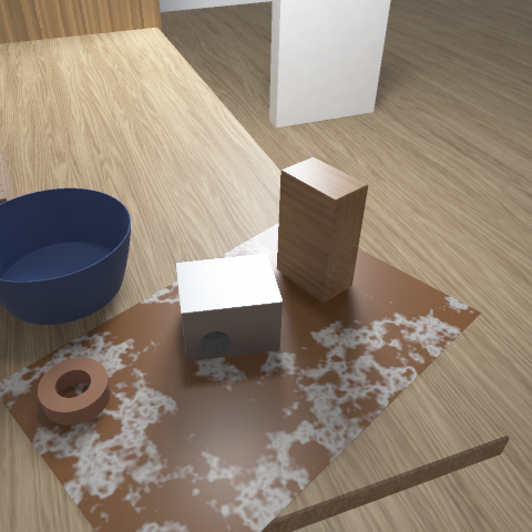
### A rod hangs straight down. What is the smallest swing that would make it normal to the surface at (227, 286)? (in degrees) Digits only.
0

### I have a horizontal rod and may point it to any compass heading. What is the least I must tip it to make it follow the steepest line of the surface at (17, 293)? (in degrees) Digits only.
79

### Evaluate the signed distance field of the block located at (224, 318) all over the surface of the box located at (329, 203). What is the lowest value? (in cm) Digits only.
4.6

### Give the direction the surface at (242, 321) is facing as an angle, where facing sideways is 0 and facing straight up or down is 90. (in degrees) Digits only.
0

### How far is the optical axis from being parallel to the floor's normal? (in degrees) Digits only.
51

